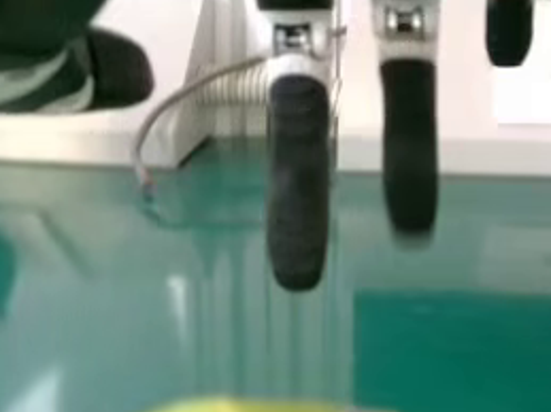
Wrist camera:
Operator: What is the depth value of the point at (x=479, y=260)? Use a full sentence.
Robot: The range from the camera to the point at (x=479, y=260) is 31.7 cm.
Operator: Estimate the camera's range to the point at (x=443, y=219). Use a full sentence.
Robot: In camera coordinates, the point at (x=443, y=219) has a depth of 36.5 cm.
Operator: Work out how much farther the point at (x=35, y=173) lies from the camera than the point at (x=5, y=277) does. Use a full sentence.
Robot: Compared with the point at (x=5, y=277), the point at (x=35, y=173) is farther from the lens by 13.6 cm.
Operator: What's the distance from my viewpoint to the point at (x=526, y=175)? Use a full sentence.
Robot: The distance from the camera to the point at (x=526, y=175) is 42.6 cm.
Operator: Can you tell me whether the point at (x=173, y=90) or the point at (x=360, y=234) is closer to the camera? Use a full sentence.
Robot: In this photo, of the point at (x=173, y=90) and the point at (x=360, y=234), the one closer to the camera is the point at (x=360, y=234).
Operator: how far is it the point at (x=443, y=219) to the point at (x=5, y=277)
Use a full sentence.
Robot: The point at (x=5, y=277) lies at a distance from the point at (x=443, y=219) of about 19.2 cm.
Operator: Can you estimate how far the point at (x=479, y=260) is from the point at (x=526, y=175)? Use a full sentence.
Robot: The distance from the point at (x=526, y=175) to the point at (x=479, y=260) is 12.9 cm.
